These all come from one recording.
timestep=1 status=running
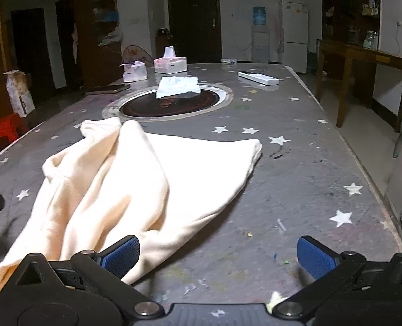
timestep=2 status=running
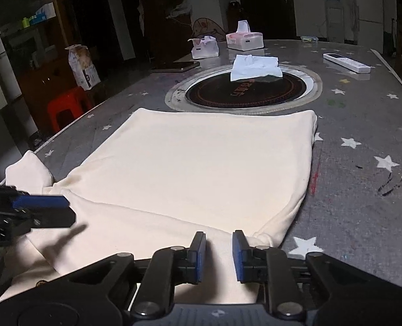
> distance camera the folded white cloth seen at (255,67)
The depth is 21.5 inches.
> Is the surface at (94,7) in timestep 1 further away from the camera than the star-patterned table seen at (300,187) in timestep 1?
yes
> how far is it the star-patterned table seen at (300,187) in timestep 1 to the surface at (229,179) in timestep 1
Approximately 3.1 inches.
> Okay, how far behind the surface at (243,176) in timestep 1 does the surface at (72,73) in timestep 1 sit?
Approximately 149.5 inches.
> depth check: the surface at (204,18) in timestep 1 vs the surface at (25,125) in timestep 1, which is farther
The surface at (204,18) in timestep 1 is further away.
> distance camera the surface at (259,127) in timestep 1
15.2 inches or so.
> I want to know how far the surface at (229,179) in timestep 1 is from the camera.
Its depth is about 9.8 inches.
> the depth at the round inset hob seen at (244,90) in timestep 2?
It's roughly 17.7 inches from the lens.
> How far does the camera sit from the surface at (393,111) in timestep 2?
About 11.7 inches.
